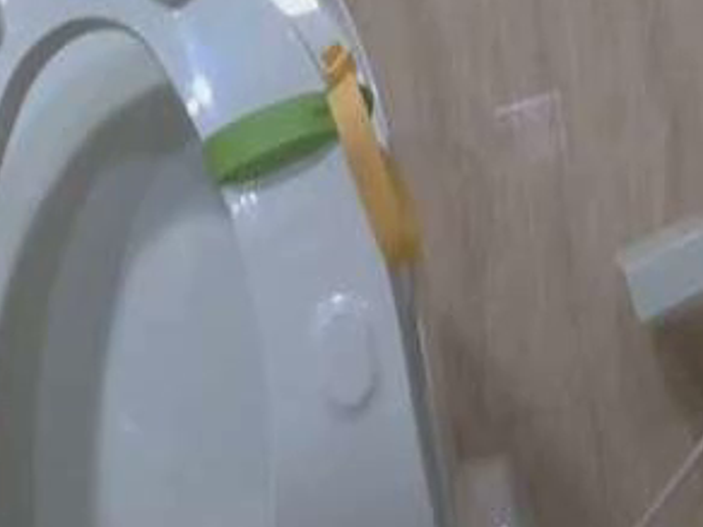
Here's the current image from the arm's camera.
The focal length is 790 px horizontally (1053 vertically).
1. what is distance between pixel (530,470) and pixel (682,164)
[centimeters] Answer in JSON.
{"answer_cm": 24.3}
2. Give me the direct distance from pixel (220,140) to pixel (569,8). [centimeters] Answer in JSON.
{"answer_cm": 39.2}
3. At what distance from the camera does pixel (526,261) appear? [centimeters] Answer in JSON.
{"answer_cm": 68.2}
4. Tell which is farther away: pixel (530,470) or pixel (292,181). Answer in JSON.
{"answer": "pixel (530,470)"}
5. Camera-to-pixel (569,8) range? [centimeters] Answer in JSON.
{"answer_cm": 68.3}
6. How much distance separates the camera from pixel (682,164)? [centimeters] Answer in JSON.
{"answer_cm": 66.2}
7. In this picture, how far from the camera is pixel (220,140)? [centimeters] Answer in JSON.
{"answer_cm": 41.7}
